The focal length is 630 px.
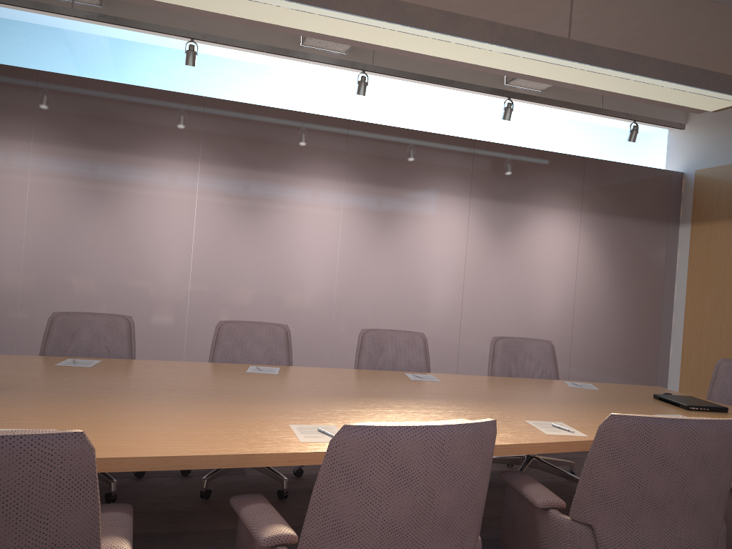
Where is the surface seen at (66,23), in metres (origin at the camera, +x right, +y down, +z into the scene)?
(-3.04, -2.54, 6.42)

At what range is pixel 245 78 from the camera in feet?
22.9

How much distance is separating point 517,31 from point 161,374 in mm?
2363

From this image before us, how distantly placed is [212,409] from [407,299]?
4.99 m

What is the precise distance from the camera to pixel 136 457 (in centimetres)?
175

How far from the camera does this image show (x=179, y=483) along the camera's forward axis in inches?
147

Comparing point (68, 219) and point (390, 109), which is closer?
point (68, 219)

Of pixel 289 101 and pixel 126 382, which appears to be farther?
pixel 289 101

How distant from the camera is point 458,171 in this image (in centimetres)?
744

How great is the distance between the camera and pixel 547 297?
25.7ft

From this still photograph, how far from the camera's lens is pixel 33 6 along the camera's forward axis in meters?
4.89

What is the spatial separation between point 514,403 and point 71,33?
19.3 ft

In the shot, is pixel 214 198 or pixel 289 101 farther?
pixel 289 101

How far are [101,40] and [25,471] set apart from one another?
6376 millimetres

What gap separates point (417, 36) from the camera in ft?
9.39

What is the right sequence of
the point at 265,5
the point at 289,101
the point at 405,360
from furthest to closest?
the point at 289,101 > the point at 405,360 > the point at 265,5

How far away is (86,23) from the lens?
21.3 feet

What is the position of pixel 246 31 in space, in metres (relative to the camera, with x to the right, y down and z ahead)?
(-1.26, -2.55, 6.66)

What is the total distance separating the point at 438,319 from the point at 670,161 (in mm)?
4135

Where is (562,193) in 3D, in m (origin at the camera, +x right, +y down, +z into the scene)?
(2.45, -1.01, 7.89)

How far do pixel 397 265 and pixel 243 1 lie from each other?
4.79m

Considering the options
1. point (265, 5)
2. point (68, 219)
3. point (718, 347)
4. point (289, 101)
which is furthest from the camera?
point (718, 347)

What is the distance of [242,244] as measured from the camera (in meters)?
6.68
